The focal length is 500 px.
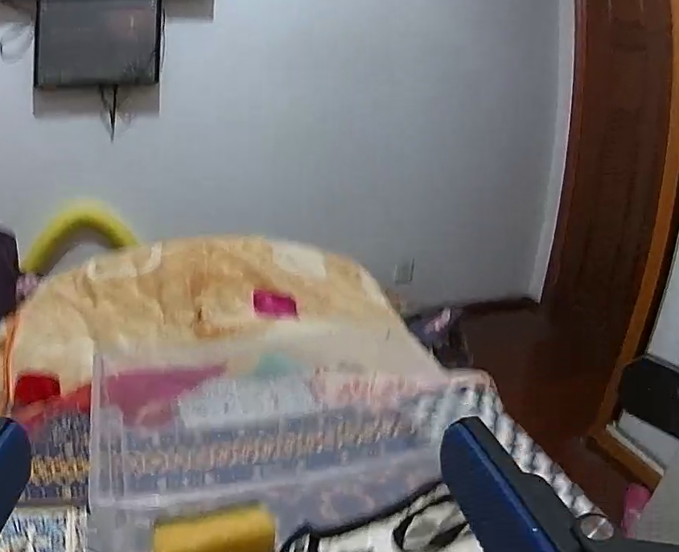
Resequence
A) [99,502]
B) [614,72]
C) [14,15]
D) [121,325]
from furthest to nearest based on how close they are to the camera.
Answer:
1. [614,72]
2. [14,15]
3. [121,325]
4. [99,502]

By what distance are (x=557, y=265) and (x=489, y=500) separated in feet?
8.35

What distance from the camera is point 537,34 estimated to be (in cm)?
204.0

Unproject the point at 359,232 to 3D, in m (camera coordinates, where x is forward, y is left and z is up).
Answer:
(1.948, -0.079, 0.168)

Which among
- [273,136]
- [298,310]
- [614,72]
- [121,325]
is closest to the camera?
[121,325]

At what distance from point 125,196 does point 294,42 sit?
789 millimetres

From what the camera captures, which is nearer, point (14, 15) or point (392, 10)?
point (14, 15)

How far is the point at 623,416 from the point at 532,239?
1.23 meters

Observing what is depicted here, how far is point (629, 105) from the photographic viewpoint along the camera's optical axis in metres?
1.84

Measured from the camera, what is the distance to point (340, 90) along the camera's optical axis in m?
1.71

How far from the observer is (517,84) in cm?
206.8

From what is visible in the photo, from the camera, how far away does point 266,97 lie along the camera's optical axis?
1.60 metres

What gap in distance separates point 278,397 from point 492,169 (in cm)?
196.6

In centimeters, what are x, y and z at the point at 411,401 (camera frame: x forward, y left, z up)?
(46.5, -7.2, -11.9)

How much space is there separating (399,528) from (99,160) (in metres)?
1.50

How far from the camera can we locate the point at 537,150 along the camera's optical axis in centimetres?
224.6

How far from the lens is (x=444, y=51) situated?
72.76 inches

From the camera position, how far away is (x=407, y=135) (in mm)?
1895

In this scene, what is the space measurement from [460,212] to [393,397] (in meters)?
1.79

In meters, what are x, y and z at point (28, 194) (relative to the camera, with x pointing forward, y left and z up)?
(1.348, 0.986, 0.272)

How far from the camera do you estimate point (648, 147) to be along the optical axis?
1.79 metres

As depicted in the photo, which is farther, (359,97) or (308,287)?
(359,97)

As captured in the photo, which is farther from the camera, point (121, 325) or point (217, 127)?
point (217, 127)
